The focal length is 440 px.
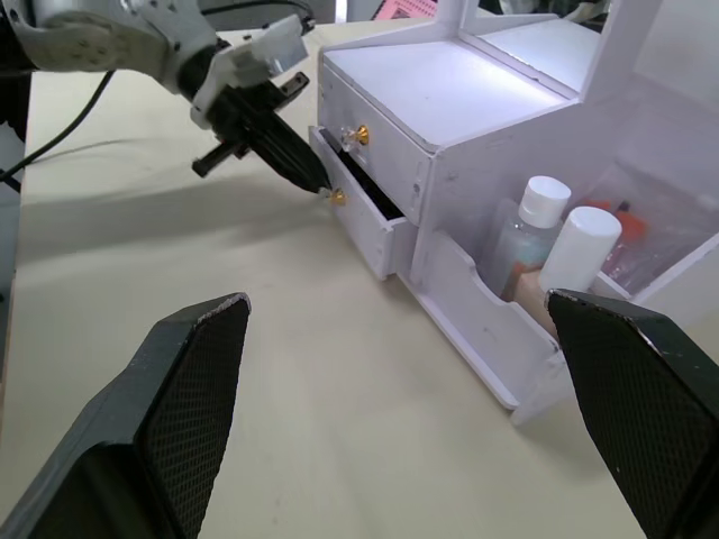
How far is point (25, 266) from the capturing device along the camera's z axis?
31.5 centimetres

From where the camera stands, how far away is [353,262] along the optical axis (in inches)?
13.41

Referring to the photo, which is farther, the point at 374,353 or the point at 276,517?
the point at 374,353

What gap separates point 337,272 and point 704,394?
27.9 centimetres

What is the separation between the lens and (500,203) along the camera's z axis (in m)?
0.291

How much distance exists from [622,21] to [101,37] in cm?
32.5

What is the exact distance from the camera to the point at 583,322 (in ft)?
0.293

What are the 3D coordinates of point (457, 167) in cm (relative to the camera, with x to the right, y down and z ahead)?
(5.7, -5.7, 25.5)

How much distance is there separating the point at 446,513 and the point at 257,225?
24.9cm

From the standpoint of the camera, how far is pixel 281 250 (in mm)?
343

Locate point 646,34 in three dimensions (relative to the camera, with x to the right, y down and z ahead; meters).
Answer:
(0.172, -0.139, 0.260)

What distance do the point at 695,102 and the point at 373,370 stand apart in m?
0.269

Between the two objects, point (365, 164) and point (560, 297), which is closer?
point (560, 297)

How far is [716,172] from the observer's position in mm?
278

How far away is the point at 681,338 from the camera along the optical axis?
0.231 feet

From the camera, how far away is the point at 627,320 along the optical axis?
75mm

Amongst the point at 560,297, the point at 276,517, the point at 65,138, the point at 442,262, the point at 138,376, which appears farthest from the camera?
the point at 65,138

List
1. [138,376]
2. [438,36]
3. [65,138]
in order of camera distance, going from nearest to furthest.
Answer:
[138,376] → [438,36] → [65,138]

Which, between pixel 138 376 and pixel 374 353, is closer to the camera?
pixel 138 376

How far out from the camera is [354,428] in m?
0.245

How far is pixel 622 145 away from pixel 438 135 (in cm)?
17.1

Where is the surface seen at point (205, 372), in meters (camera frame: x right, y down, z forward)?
(-0.026, 0.018, 0.072)

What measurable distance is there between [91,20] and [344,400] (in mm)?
290
